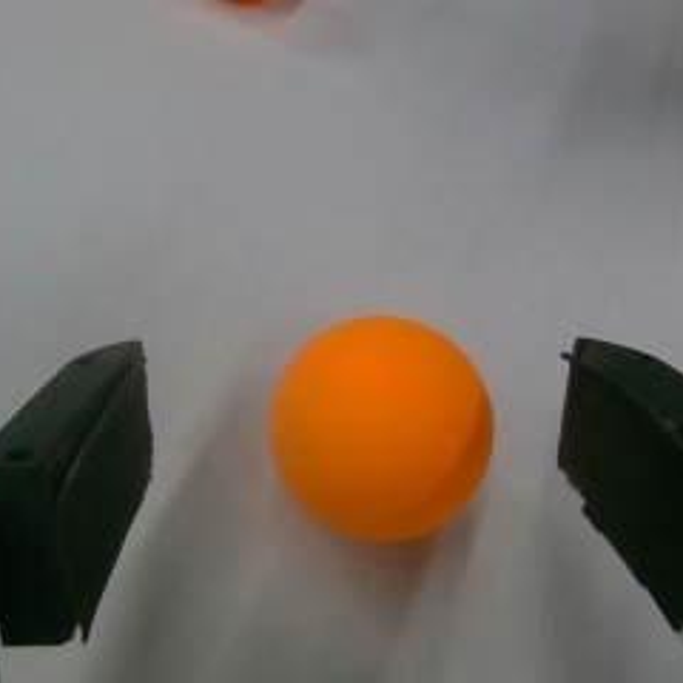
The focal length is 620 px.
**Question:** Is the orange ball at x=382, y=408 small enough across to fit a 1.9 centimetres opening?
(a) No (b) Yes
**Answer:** a

